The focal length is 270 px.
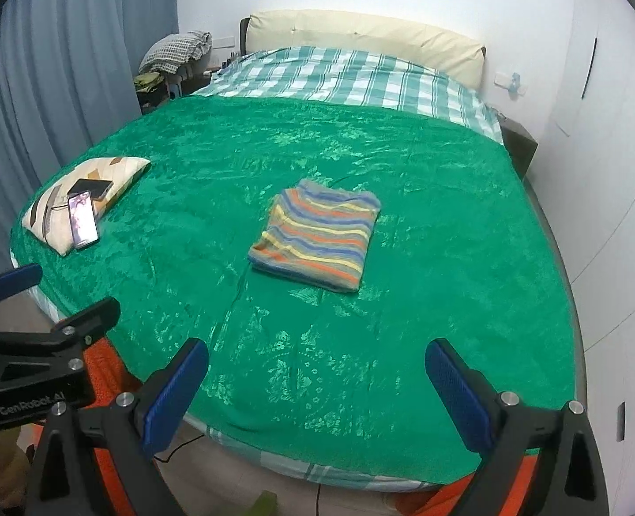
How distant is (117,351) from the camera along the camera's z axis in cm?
36.8

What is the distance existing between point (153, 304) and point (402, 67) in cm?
170.4

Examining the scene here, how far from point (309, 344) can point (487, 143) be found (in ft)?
3.685

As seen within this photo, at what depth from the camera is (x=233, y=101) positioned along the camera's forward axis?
1.161 m

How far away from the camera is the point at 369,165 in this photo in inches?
28.85

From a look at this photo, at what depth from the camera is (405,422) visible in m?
0.324

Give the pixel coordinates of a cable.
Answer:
(317, 509)

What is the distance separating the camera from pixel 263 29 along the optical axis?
1.472 m

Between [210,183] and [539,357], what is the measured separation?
853 mm

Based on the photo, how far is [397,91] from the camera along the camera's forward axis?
47.97 inches

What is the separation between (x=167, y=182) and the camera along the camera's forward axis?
2.204ft

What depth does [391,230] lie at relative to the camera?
0.562 metres

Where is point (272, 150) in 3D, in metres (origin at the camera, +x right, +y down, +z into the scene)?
(-0.136, -0.325, 0.781)

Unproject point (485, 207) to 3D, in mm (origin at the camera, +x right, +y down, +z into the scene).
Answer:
(452, -139, 632)

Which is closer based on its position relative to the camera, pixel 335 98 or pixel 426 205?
pixel 426 205

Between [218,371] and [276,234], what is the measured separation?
0.924 feet

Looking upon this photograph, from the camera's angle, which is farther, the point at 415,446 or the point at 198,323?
the point at 198,323

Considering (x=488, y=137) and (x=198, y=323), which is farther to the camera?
(x=488, y=137)
